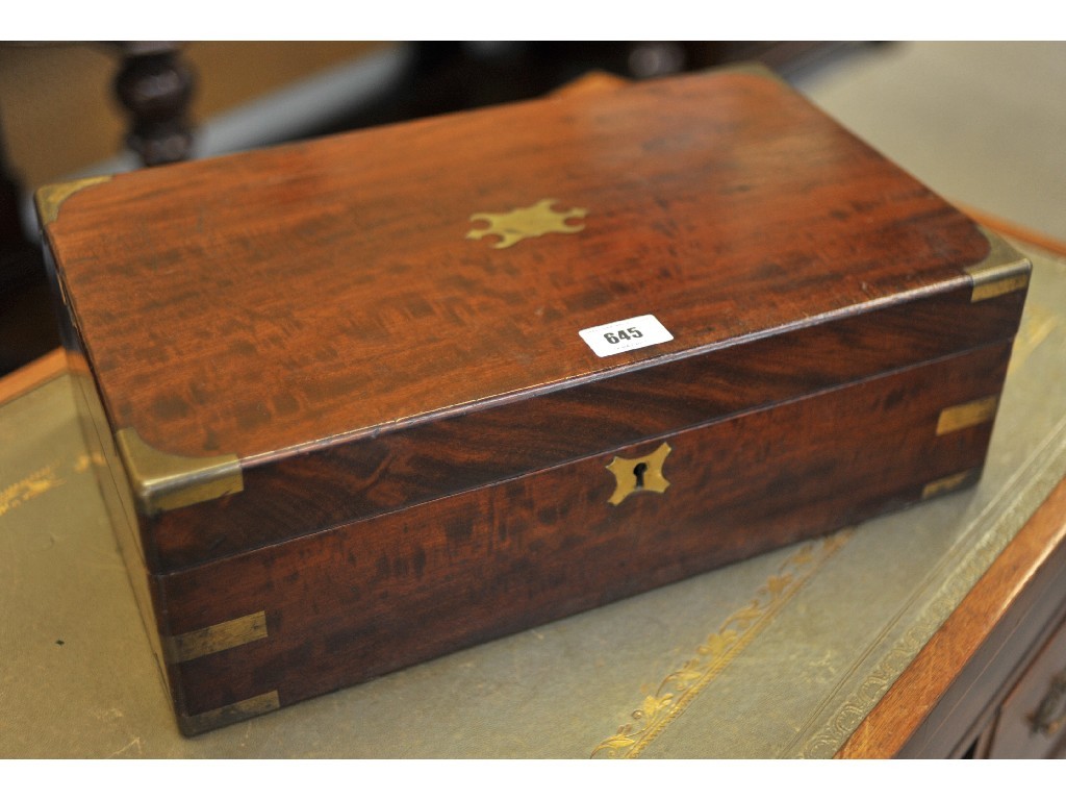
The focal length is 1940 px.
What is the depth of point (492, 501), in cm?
77.1
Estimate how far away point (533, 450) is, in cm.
76.6
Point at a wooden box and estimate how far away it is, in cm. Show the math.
Location: (508, 370)
Opposite edges: (91, 445), (1023, 273)
Span in pixels = √((1023 - 91)² + (445 - 273)²) = 948 px
Actual span ≈ 39.3 cm
Depth = focal length × actual span / span in pixels = 1940 × 39.3 / 948 = 80.4 cm
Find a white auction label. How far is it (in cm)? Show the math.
Location: (625, 335)
Opposite edges: (582, 339), (668, 330)
Span in pixels = √((668 - 582)² + (339 - 330)²) = 86 px
Actual span ≈ 3.5 cm
Depth = focal length × actual span / span in pixels = 1940 × 3.5 / 86 = 79.0 cm
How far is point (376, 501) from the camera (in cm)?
74.7
